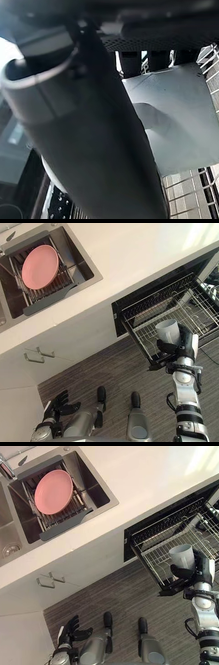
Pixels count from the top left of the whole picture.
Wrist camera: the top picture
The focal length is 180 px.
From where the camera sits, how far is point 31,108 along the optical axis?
48 mm

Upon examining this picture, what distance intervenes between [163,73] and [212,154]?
0.058 meters

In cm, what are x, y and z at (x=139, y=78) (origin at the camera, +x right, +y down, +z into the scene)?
(1.9, -2.1, 12.0)

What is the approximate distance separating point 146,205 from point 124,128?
0.099ft

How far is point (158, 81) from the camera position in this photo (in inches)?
4.40

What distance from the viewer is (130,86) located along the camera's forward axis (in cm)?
11.7

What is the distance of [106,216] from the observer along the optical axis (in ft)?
0.209

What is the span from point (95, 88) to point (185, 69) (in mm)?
85

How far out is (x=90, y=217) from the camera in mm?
67

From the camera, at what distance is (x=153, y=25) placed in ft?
0.165

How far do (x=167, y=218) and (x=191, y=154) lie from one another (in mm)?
40

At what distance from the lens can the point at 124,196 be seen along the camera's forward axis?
0.060 metres

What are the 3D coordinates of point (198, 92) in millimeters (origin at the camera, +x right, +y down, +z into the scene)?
(53, -10, 101)

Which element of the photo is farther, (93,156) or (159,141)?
(159,141)

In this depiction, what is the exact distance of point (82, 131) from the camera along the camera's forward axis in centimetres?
5.0

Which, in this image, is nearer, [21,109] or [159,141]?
[21,109]
